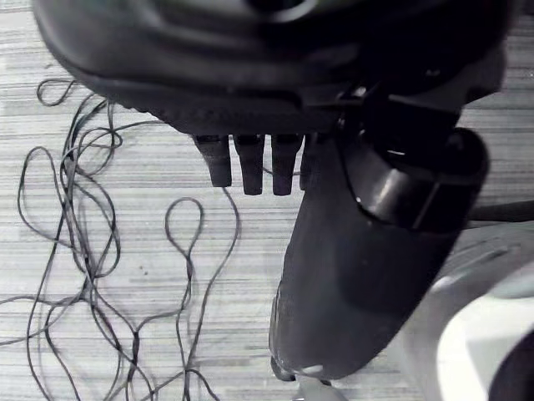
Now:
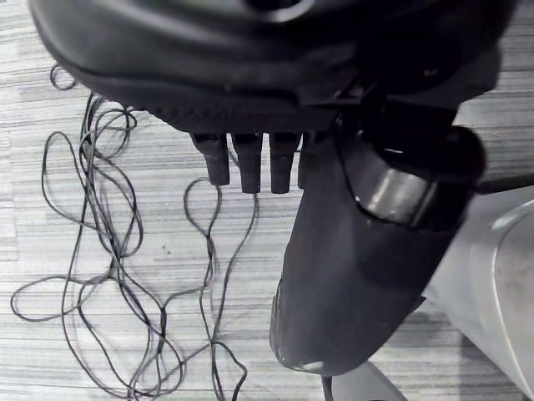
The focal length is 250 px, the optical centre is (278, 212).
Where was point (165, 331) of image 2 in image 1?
[137, 357]
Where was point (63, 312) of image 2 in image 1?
[29, 335]
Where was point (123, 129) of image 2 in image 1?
[108, 146]
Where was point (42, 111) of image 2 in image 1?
[26, 126]
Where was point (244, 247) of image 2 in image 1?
[224, 269]
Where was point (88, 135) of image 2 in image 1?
[71, 152]
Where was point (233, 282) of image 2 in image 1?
[211, 305]
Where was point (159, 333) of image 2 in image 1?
[130, 360]
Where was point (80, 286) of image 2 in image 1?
[49, 307]
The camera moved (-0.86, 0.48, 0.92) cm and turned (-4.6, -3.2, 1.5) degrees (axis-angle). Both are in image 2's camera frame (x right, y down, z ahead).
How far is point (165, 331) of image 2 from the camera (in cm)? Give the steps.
Same point in image 1: (137, 357)
Lens distortion: small
Without the rotation = (137, 357) rotated by (4.6, 3.2, -1.5) degrees = (163, 331)
Shift in x = 163 - 165 = -2 px, too small to triangulate
Estimated depth ~ 61.3 cm
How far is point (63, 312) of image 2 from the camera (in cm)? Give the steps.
Same point in image 1: (29, 335)
Lens distortion: small
Without the rotation = (29, 335) rotated by (4.6, 3.2, -1.5) degrees = (66, 311)
Shift in x = 66 - 63 = 3 px, too small to triangulate
Estimated depth ~ 62.2 cm
